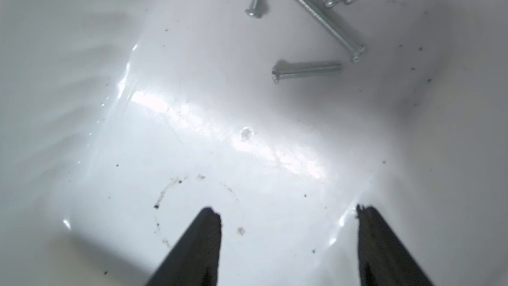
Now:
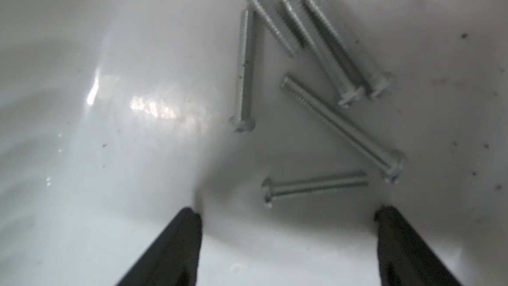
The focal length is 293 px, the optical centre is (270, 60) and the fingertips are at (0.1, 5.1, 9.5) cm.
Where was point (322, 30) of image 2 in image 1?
out of view
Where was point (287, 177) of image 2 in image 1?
[287, 63]
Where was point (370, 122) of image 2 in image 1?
[345, 23]
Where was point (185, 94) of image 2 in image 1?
out of view
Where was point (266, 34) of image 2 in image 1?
out of view
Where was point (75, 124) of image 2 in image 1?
[150, 11]
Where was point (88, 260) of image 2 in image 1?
[142, 117]
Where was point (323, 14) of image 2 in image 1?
out of view
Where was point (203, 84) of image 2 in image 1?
out of view
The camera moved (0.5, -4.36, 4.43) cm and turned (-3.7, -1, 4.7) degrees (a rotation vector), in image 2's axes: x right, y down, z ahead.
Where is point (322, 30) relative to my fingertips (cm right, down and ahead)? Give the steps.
Same point in image 1: out of view, so can't triangulate
Depth ~ 8.2 cm
Right of the camera = (x - centre x) * depth / focal length = (322 - 270) * 8.2 / 293 = 1.5 cm
Down from the camera = (y - centre y) * depth / focal length = (30 - 60) * 8.2 / 293 = -0.8 cm
From the fingertips = (right, down, depth) - fingertips = (1.5, -0.8, 8.2) - (0.1, 5.1, 9.5) = (1.4, -5.9, -1.3) cm
Would the fingertips close on that exact spot? no
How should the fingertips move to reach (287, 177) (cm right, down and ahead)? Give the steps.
Same point in image 1: (287, 63)
Lens distortion: small
Corrected for the turn = (287, 63) rotated by (3.7, 1, -4.7) degrees = (292, 42)
Parallax in y = 42 - 177 = -135 px
Pixels from centre = 42 - 60 = -18 px
Depth = (focal length * move down - pixels from centre * move ahead) / parallax = (293 * (-4.36) - (-18) * 4.43) / (-135) = (-1277.48 - (-79.74)) / (-135) = -1197.74 / (-135) = 8.9 cm
Right of the camera ~ 0.5 cm
Down from the camera ~ 3.3 cm
From the fingertips = (right, down, depth) - fingertips = (0.5, 3.3, 8.9) - (0.1, 5.1, 9.5) = (0.4, -1.8, -0.6) cm
Would the fingertips close on that exact spot? no
